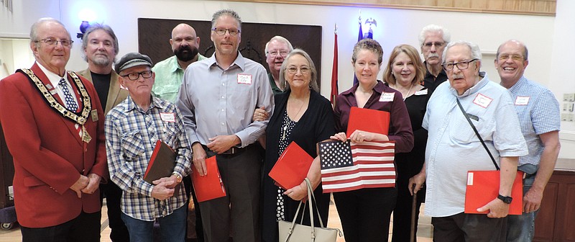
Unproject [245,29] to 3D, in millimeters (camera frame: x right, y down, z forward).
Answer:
(-708, -1531, 5824)

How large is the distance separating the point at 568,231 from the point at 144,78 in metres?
3.91

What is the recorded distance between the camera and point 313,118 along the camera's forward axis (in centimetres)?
215

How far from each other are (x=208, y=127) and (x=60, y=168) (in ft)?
2.80

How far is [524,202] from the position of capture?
7.05 feet

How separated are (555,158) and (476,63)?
0.80 m

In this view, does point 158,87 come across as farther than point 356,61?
Yes

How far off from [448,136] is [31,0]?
5.93m

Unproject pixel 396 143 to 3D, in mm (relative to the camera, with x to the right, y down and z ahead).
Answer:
(663, 138, 2107)

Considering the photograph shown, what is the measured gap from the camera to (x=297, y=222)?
7.16 feet

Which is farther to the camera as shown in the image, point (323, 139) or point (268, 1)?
point (268, 1)

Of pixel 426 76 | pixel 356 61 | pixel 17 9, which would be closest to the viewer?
pixel 356 61

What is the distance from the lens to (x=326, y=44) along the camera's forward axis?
19.8 feet

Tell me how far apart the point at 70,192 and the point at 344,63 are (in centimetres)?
494

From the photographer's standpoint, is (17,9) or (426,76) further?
(17,9)

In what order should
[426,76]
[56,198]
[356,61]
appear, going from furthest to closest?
1. [426,76]
2. [356,61]
3. [56,198]

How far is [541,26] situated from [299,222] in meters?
6.52

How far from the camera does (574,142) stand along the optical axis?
5.36 metres

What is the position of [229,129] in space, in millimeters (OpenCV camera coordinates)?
(-386, 55, 2305)

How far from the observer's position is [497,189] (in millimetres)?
1858

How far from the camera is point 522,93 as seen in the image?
2.14 metres

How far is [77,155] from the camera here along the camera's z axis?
1940 mm

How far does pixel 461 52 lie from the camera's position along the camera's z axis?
190cm
